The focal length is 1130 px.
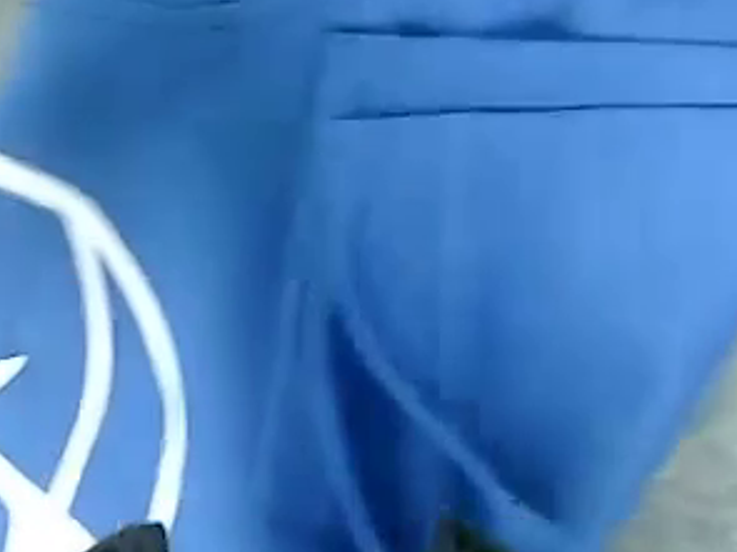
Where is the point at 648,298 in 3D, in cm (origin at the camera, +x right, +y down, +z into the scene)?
(4.4, 0.4, 18.5)

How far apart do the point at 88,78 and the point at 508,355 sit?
0.292 ft

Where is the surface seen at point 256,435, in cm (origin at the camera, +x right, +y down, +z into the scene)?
(-2.0, 2.9, 20.1)

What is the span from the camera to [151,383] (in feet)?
0.680

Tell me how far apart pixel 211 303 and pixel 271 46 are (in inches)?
1.82

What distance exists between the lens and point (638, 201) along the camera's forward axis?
0.185 metres

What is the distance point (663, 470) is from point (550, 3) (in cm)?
8.2

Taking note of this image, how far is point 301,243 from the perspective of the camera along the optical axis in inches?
7.77

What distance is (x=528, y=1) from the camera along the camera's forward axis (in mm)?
188

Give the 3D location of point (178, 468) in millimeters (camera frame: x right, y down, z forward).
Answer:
(-35, 36, 206)

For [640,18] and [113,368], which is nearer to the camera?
[640,18]

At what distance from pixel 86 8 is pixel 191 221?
41 millimetres

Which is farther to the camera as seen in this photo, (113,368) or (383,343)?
(113,368)

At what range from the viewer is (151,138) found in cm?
20.2

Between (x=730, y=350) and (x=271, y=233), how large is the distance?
78 mm

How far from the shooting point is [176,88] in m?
0.200

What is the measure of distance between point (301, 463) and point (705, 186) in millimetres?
79

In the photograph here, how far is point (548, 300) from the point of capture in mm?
187

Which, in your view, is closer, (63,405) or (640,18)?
(640,18)

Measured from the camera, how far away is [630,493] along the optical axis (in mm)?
178

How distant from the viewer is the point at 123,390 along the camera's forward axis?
208mm
